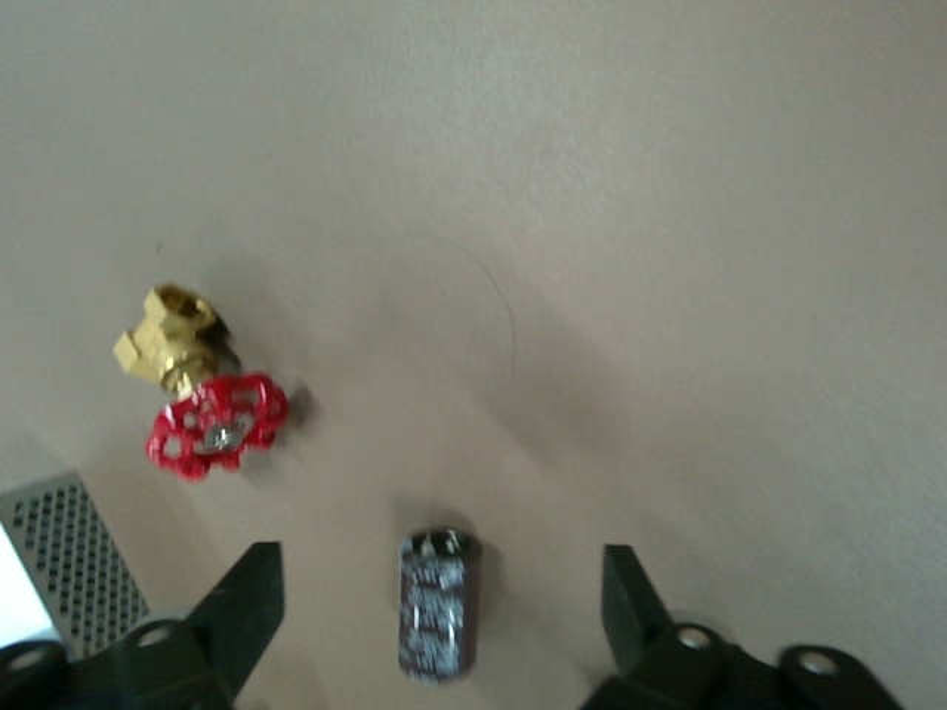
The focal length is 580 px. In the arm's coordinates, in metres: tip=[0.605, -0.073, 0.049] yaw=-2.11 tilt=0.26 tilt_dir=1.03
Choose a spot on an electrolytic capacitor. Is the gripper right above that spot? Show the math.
Electrolytic capacitor: pixel (438, 558)
Going straight down, the gripper lands at: (488, 512)
Gap right in the image ≈ -0.013 m
Gap up in the image ≈ -0.010 m
Image right, in the arm's axes = (cos(yaw), sin(yaw)) = (cos(-2.11), sin(-2.11)) = (-0.513, -0.858)
Image up, in the arm's axes = (-sin(yaw), cos(yaw)) = (0.858, -0.513)
Move = gap right × image right + gap up × image up = -0.013 × (-0.513, -0.858) + (-0.010) × (0.858, -0.513) = (-0.002, 0.016) m
New position = tip + move = (0.605, -0.073) + (-0.002, 0.016) = (0.603, -0.057) m
Length of the move = √((-0.002)² + 0.016²) = 0.016 m
Lined up (within 0.02 m)? 0.016 < 0.02, so yes
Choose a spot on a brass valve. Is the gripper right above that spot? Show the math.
Brass valve: pixel (169, 351)
Going straight down, the gripper lands at: (488, 512)
Gap right in the image ≈ -0.120 m
Gap up in the image ≈ 0.064 m
Image right, in the arm's axes = (cos(yaw), sin(yaw)) = (cos(-2.11), sin(-2.11)) = (-0.513, -0.858)
Image up, in the arm's axes = (-sin(yaw), cos(yaw)) = (0.858, -0.513)
Move = gap right × image right + gap up × image up = -0.120 × (-0.513, -0.858) + 0.064 × (0.858, -0.513) = (0.116, 0.070) m
New position = tip + move = (0.605, -0.073) + (0.116, 0.070) = (0.721, -0.003) m
Length of the move = √(0.116² + 0.070²) = 0.135 m
Lined up (within 0.02 m)? 0.135 ≥ 0.02, so no
